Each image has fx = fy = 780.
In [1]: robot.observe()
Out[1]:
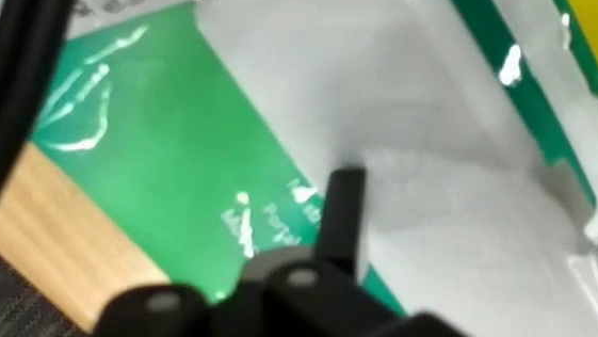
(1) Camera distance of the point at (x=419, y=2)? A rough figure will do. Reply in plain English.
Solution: The estimated depth of the point at (x=419, y=2) from the camera is 156 mm.
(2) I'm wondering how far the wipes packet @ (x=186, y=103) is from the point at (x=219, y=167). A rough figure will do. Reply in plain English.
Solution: From the point at (x=219, y=167) to the wipes packet @ (x=186, y=103) it is 16 mm.
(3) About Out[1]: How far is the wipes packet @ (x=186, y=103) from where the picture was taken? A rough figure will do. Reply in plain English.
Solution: The image puts the wipes packet @ (x=186, y=103) at a depth of 171 mm.
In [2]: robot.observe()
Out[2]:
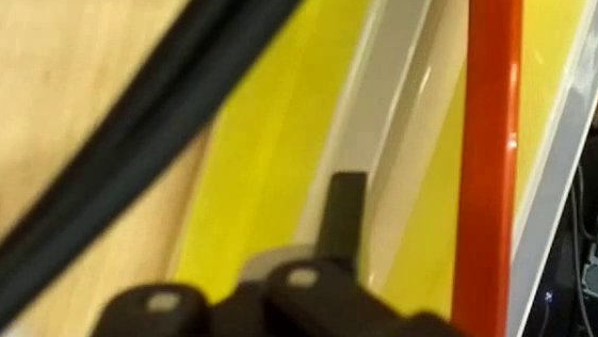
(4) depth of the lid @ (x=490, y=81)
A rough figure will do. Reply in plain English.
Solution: The lid @ (x=490, y=81) is at a depth of 176 mm.
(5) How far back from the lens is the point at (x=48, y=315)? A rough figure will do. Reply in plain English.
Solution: In camera coordinates, the point at (x=48, y=315) has a depth of 225 mm.
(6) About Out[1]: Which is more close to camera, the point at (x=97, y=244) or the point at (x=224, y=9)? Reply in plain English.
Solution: Of the point at (x=97, y=244) and the point at (x=224, y=9), the shallower in depth is the point at (x=224, y=9).
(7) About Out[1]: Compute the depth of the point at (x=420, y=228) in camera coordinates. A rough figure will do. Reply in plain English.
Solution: The point at (x=420, y=228) sits 179 mm from the camera.
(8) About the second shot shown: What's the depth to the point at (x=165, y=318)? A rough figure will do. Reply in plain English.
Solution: The distance from the camera to the point at (x=165, y=318) is 108 mm.
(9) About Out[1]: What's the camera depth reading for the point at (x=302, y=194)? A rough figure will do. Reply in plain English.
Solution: The camera depth at the point at (x=302, y=194) is 180 mm.
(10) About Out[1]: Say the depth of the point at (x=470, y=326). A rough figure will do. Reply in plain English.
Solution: The range from the camera to the point at (x=470, y=326) is 190 mm.
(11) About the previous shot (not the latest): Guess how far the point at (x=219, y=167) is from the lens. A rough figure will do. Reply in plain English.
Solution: From where the picture was taken, the point at (x=219, y=167) is about 177 mm away.
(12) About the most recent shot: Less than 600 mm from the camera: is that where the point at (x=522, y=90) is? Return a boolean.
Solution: true
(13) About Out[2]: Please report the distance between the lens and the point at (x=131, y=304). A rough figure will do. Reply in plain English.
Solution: The depth of the point at (x=131, y=304) is 112 mm.
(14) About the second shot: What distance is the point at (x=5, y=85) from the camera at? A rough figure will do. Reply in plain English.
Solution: Seen from the camera, the point at (x=5, y=85) lies at a depth of 200 mm.
